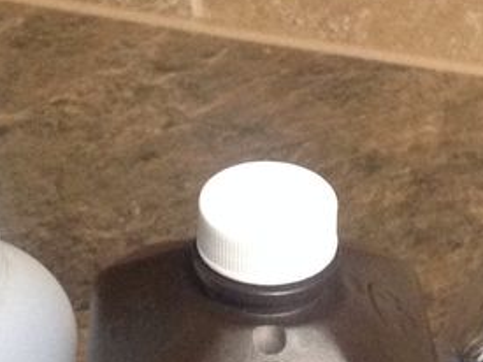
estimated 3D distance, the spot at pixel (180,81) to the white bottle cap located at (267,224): 14.5 in
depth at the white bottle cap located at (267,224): 25.3 in
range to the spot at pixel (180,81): 39.5 in
